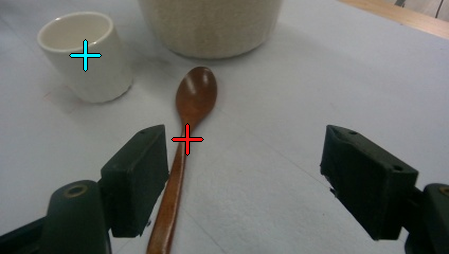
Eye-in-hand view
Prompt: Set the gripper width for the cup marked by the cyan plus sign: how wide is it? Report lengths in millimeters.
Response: 59 mm.

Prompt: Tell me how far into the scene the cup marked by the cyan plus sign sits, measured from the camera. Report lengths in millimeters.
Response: 191 mm.

